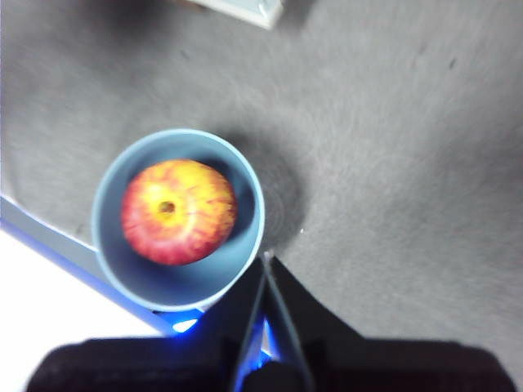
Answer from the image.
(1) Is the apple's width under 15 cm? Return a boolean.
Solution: true
